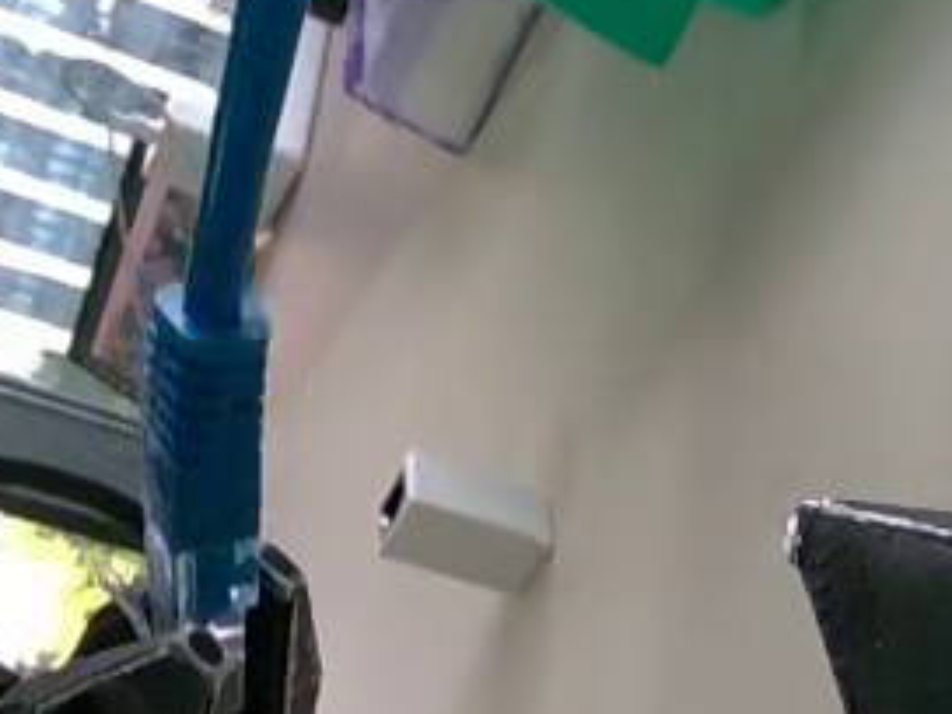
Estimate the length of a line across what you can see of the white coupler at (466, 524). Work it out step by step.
True size ≈ 2.3 cm
Opposite edges: (449, 576), (483, 477)
Size in the image = sqrt((483 - 449)^2 + (576 - 477)^2) = 105 px
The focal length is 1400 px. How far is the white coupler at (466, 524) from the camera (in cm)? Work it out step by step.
Depth = focal length * true size / size in the image = 1400 * 2.3 / 105 = 30.7 cm
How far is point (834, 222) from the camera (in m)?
0.23
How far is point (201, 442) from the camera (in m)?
0.12
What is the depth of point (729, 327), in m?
0.26
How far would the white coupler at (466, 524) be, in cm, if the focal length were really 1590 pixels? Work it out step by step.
Depth = focal length * true size / size in the image = 1590 * 2.3 / 105 = 34.8 cm
